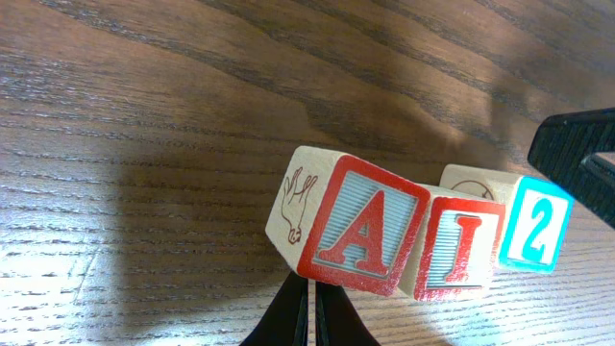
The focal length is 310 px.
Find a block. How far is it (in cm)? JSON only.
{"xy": [347, 214], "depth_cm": 7.2}
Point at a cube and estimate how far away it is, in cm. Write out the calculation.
Position in the image: (447, 274)
Edges: (440, 300), (467, 195)
Size in the image = sqrt((467 - 440)^2 + (300 - 195)^2) = 108 px
Actual size: about 3.1 cm
Depth = focal length * actual size / size in the image = 310 * 3.1 / 108 = 8.9 cm
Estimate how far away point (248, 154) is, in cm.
9.2
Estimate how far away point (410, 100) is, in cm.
11.1
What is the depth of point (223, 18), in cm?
8.4
